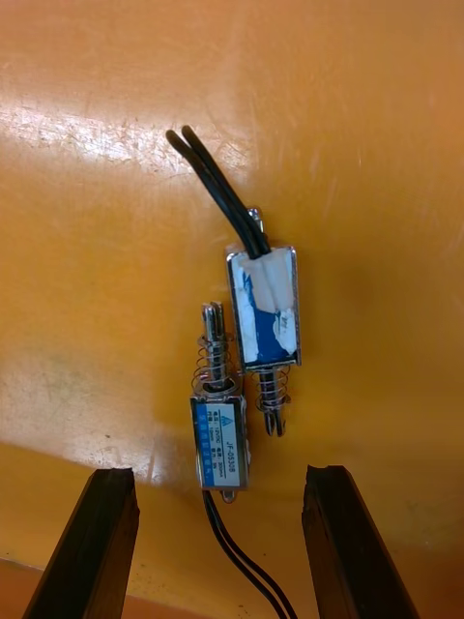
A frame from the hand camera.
### How far into the scene is pixel x=286, y=324, counting from the camera (inches)? Digits only.
3.6

### Distance of pixel x=215, y=360 relative to pixel x=376, y=454 (inches)? Digits only.
2.3

### How far is pixel x=376, y=454 from where the picture was taken (inches)? Digits only.
4.5

### 2 in: is pixel x=215, y=360 farther than that from the camera?
yep

### Can you estimate how far pixel x=16, y=324 is from pixel x=58, y=140 (inches)? Digits only.
2.2

### What depth does the camera see pixel x=16, y=324 at (inches)? Digits only.
4.5

